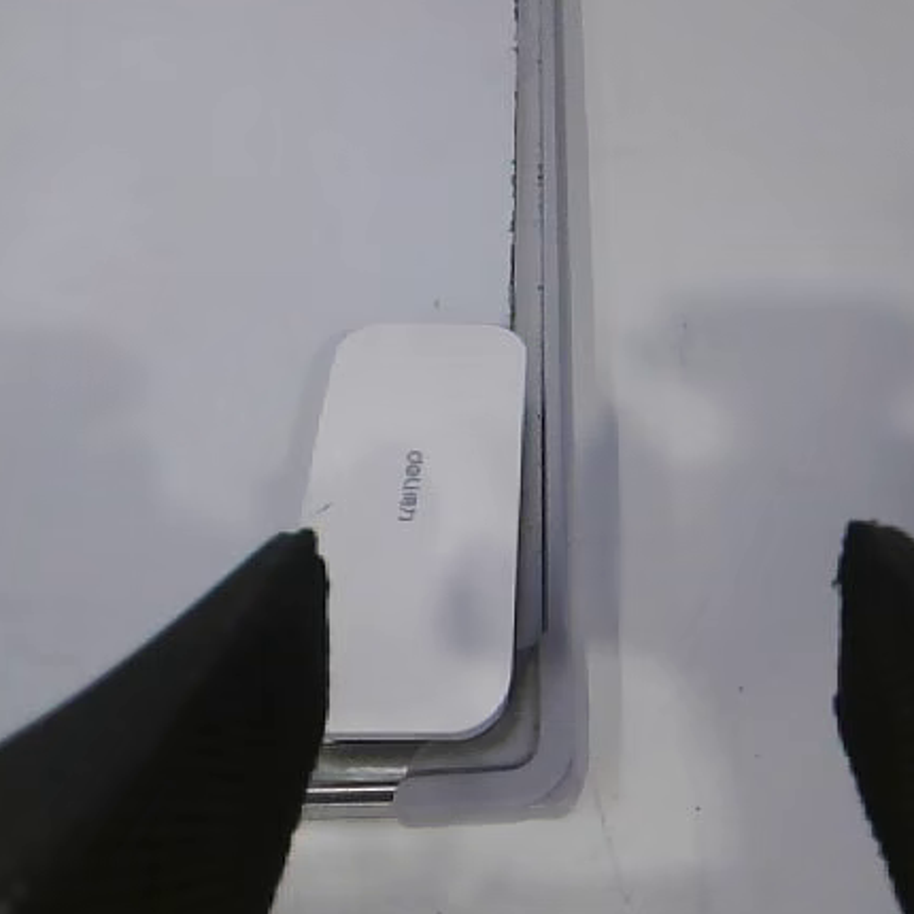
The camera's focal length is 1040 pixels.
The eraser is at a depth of 11.3 inches.
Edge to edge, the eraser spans 2.2 inches.
